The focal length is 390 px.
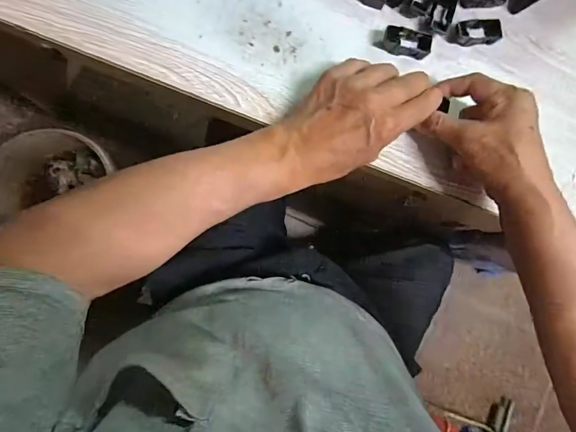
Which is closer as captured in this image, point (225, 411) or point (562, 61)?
point (225, 411)

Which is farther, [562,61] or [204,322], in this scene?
[562,61]

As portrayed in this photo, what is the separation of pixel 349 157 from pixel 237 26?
0.176 m

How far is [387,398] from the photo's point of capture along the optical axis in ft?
1.012

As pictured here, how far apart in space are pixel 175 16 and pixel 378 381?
14.85 inches

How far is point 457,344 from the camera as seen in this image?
47.14 inches

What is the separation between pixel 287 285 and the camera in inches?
16.63

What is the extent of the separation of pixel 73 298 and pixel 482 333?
1258mm

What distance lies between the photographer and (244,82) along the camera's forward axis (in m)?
0.378

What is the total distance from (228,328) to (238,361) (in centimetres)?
5.2

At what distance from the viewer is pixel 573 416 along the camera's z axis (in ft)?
1.014

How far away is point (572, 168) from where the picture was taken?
1.385ft

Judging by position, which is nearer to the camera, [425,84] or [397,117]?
[397,117]

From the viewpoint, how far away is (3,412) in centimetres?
20.3

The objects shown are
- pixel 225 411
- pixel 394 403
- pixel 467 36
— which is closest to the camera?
pixel 225 411

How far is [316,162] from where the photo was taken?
0.339 meters

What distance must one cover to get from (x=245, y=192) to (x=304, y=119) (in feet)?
0.272

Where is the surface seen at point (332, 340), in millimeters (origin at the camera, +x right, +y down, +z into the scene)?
(38, 106, 351)

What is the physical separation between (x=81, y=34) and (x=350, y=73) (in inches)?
9.91

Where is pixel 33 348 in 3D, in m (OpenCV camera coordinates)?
(-0.144, 0.074, 0.228)

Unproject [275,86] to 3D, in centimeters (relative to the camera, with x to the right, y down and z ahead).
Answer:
(-1.2, -12.8, 38.0)

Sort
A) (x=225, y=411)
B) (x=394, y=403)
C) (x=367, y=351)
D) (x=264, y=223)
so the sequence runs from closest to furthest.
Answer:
(x=225, y=411) < (x=394, y=403) < (x=367, y=351) < (x=264, y=223)

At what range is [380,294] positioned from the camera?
640 mm
